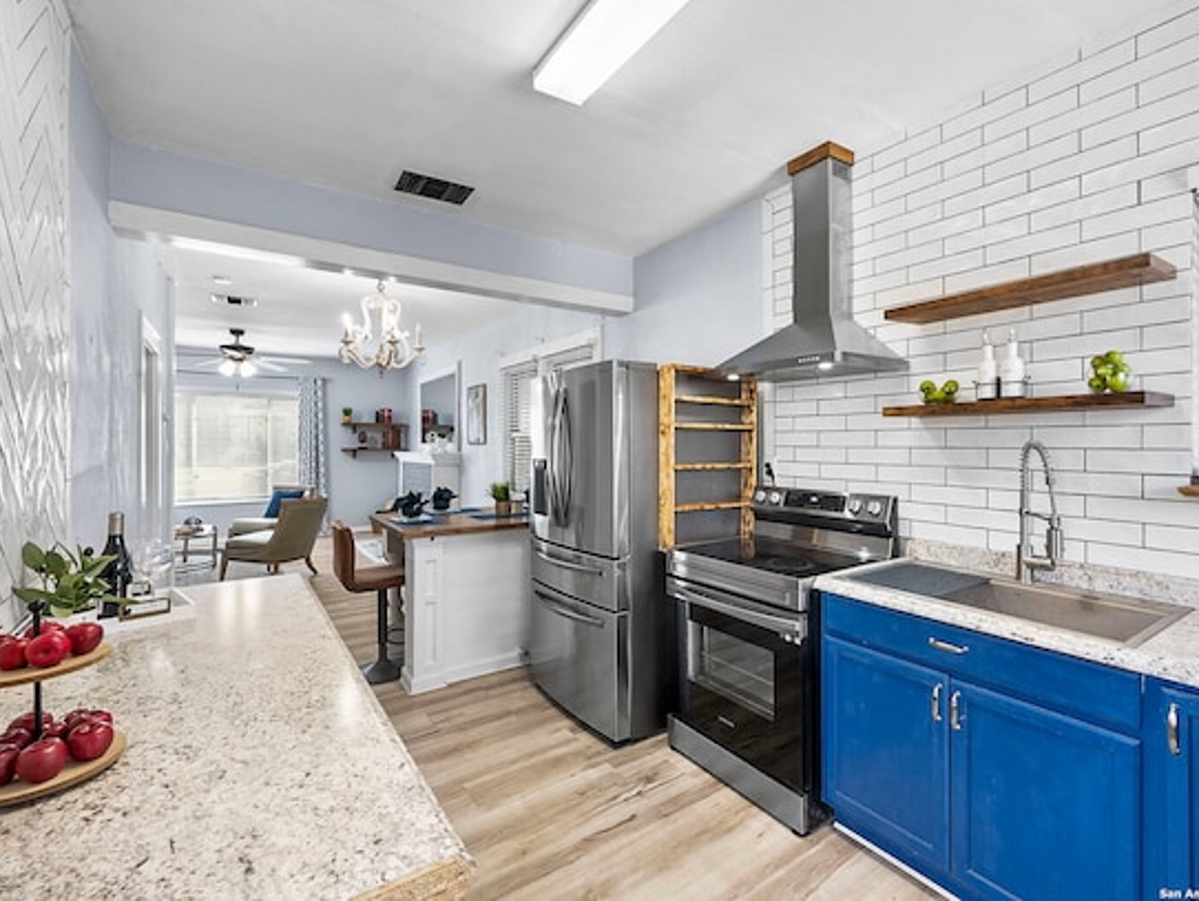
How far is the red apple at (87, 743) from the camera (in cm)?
89.6
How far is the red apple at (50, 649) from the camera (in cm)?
91.4
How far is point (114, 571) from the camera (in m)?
1.790
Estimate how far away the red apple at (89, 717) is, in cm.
93.9
